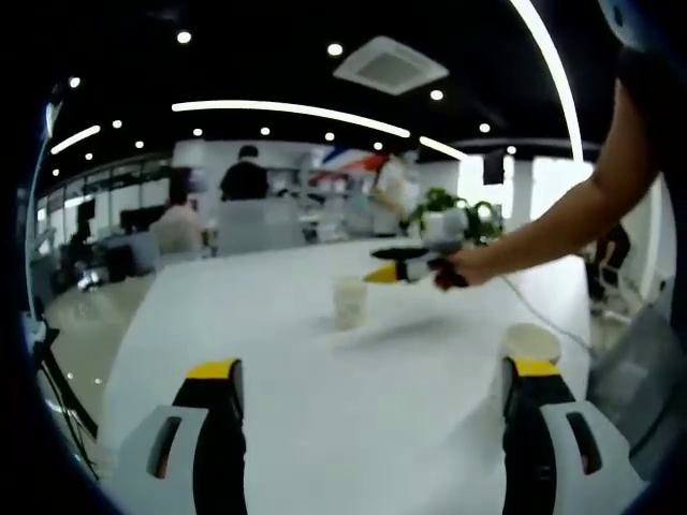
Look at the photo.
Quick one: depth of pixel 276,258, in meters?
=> 0.922 m or so.
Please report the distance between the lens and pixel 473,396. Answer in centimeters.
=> Estimated at 24.8 cm.
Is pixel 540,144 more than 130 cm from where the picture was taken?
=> yes
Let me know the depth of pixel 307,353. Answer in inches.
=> It's about 13.5 in away.
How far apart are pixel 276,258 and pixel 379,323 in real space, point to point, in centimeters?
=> My estimate is 63.8 cm.
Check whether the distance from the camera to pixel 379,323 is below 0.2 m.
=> no
